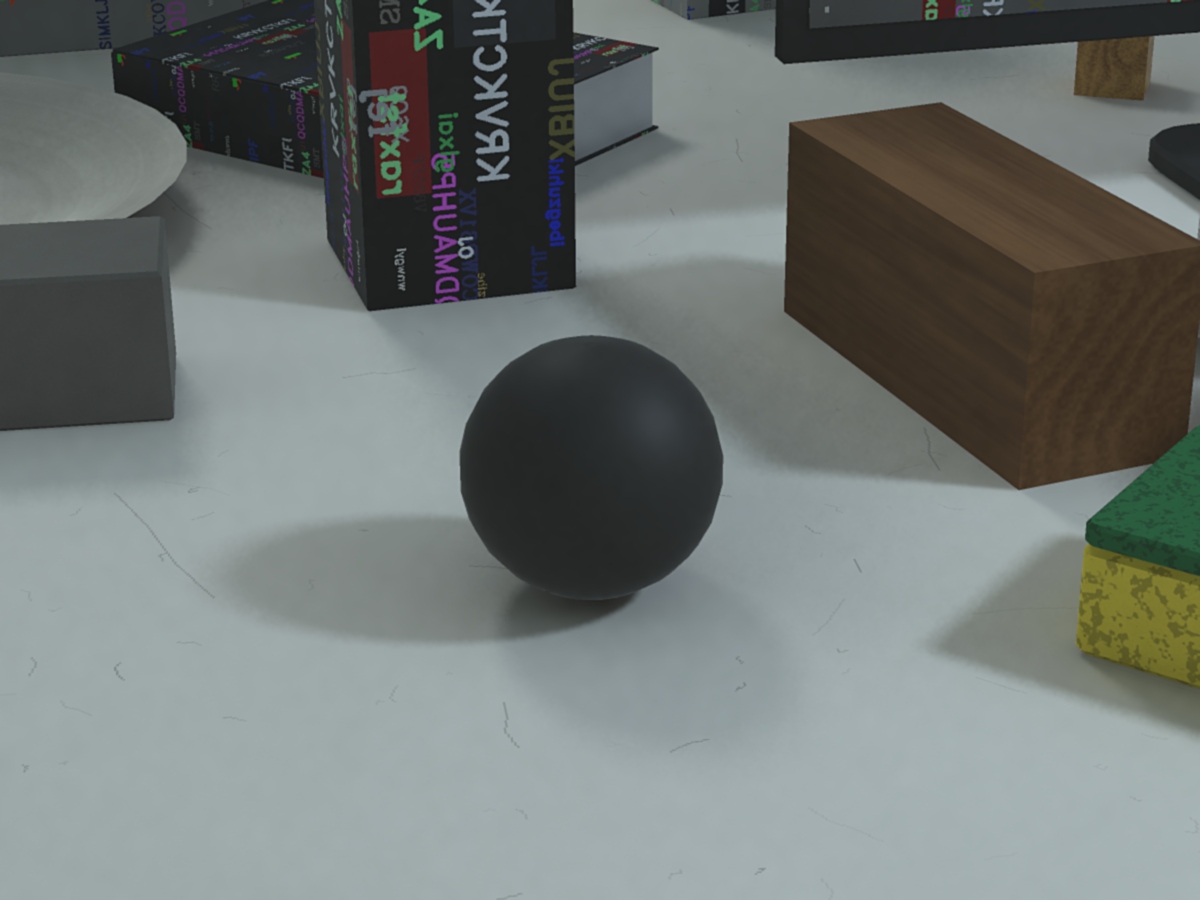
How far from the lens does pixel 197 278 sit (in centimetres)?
83.1

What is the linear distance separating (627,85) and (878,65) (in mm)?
154

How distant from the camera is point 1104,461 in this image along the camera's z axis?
685mm

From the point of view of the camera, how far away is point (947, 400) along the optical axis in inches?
27.80

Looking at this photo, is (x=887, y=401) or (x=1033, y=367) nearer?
(x=1033, y=367)

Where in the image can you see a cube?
[1114,68]

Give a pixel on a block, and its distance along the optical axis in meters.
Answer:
(993, 291), 0.671 meters

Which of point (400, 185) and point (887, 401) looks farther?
point (400, 185)

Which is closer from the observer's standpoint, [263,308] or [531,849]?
[531,849]

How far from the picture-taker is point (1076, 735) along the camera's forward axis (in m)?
0.560

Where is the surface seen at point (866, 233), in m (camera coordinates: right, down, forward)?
(0.081, -0.066, 0.736)

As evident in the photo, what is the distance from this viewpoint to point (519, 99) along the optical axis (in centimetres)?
78.6

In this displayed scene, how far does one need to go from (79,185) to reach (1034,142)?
0.370m

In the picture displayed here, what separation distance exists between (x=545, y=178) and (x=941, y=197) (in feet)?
0.496

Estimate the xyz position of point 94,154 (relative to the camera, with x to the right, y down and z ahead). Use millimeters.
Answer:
(-190, -111, 916)

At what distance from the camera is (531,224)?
0.805 metres

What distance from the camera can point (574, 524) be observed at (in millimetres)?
584

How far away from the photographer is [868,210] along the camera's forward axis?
732mm

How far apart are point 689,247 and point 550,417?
0.282 metres
